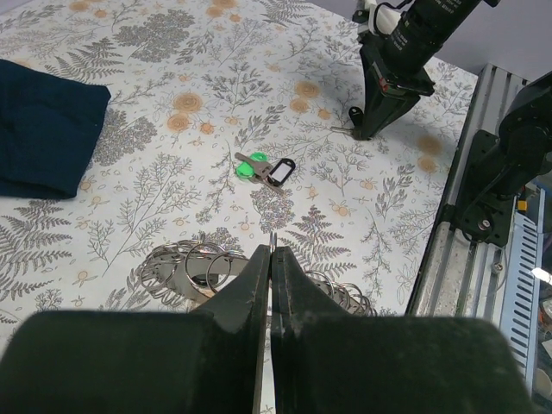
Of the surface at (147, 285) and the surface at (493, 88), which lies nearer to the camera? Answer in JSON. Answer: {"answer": "surface at (147, 285)"}
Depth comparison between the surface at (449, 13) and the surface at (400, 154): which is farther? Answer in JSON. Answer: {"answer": "surface at (400, 154)"}
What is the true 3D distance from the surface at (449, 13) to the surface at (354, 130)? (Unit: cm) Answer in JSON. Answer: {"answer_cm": 18.1}
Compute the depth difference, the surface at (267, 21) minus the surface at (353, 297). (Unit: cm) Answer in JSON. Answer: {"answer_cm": 24.9}
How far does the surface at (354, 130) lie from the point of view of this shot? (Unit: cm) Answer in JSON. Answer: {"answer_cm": 48.7}
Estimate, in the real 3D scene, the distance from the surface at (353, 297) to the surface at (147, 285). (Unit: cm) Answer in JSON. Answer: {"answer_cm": 21.2}
